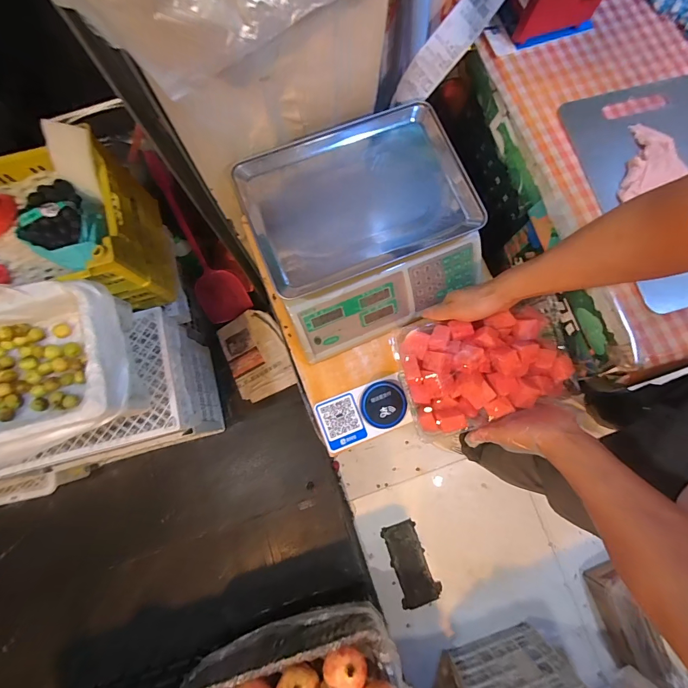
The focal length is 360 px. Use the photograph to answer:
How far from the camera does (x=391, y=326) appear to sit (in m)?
0.606

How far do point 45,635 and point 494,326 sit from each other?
1.487 meters

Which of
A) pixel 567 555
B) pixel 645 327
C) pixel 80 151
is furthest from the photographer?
pixel 567 555

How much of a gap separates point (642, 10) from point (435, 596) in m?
1.459

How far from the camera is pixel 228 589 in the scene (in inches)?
42.43

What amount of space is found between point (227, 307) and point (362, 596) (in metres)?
0.974

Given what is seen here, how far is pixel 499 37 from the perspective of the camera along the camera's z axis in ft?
1.788

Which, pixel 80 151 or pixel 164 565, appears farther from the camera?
pixel 164 565

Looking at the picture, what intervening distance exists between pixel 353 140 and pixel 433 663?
1.435m

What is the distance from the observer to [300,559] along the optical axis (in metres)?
1.086

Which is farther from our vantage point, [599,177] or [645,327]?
[599,177]

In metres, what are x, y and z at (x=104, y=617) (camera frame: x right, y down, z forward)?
(-0.700, 0.802, 1.046)

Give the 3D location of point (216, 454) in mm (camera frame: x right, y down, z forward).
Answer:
(-417, 360, 1165)

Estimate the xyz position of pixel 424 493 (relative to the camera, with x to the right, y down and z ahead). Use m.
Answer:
(0.272, 0.508, 1.213)

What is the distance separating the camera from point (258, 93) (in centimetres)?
47.7

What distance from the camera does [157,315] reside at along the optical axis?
2.743ft

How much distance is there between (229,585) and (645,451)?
1125mm

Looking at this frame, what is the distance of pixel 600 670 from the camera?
3.671 feet

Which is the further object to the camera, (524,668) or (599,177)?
(524,668)

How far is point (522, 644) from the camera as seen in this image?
103.0cm

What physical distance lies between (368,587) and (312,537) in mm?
220

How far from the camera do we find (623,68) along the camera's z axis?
55.3 centimetres

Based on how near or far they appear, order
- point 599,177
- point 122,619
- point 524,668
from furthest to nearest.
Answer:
1. point 122,619
2. point 524,668
3. point 599,177
